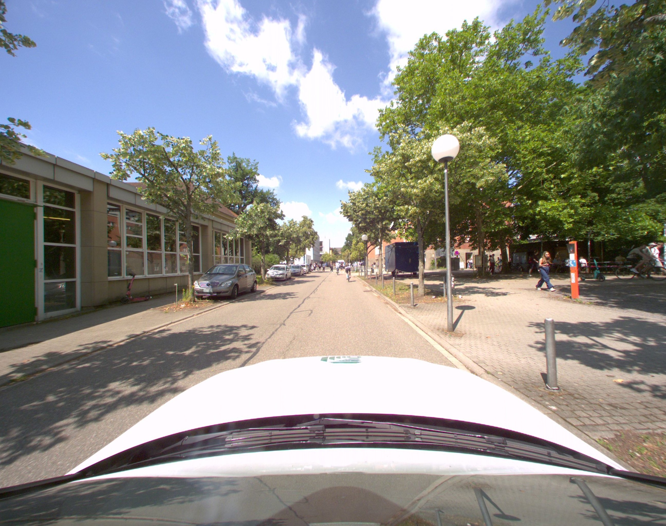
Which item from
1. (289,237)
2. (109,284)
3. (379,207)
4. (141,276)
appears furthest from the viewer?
(289,237)

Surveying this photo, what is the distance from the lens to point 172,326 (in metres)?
6.38

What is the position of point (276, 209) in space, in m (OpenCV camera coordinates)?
(-4.53, -3.77, 18.48)

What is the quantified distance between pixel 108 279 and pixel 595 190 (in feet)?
115

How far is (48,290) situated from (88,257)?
1.41 m

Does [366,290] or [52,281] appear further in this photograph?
[366,290]

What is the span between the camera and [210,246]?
1668 centimetres

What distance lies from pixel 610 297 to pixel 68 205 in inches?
723

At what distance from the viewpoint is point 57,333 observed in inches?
240

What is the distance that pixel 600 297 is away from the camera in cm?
780

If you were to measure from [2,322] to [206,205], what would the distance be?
624 centimetres

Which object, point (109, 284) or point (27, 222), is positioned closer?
point (27, 222)

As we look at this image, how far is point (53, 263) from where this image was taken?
313 inches

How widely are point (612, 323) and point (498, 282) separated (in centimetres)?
895

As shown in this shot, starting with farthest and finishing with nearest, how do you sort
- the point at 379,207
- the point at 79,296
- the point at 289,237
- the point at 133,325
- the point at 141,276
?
the point at 289,237 → the point at 379,207 → the point at 141,276 → the point at 79,296 → the point at 133,325

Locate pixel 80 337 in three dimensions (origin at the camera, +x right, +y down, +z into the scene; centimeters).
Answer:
(-572, 166, 553)

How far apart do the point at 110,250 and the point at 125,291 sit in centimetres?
178

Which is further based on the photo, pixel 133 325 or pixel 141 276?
pixel 141 276

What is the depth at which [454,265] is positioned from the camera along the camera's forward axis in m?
35.3

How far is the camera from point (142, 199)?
926cm

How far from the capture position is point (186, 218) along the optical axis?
373 inches

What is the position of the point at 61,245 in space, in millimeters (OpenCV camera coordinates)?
(-9060, -515, 8172)

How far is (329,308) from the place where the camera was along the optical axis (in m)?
8.46
